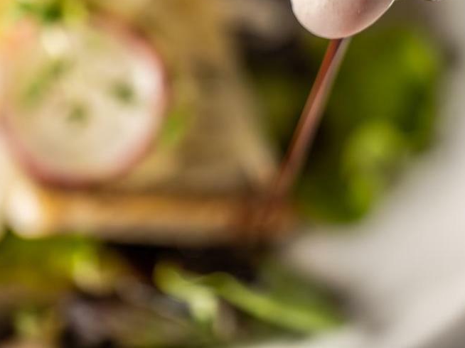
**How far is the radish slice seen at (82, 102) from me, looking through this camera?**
9.5 inches

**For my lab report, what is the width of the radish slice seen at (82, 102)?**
1.3 inches

